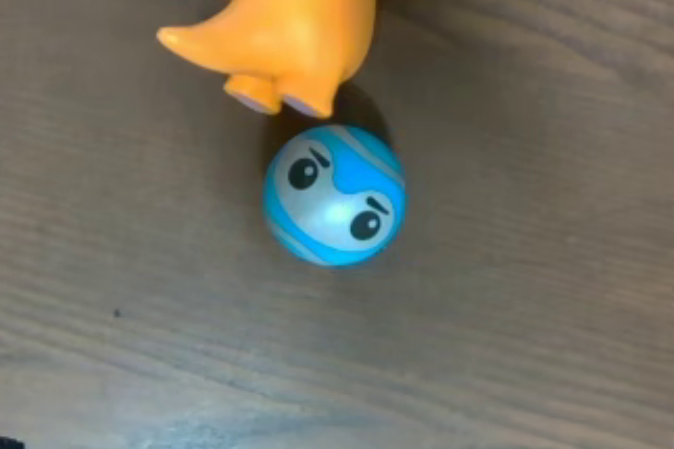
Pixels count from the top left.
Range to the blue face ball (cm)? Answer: About 25.6 cm
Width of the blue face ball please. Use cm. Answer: About 5.4 cm
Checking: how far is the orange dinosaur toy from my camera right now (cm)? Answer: About 26.3 cm
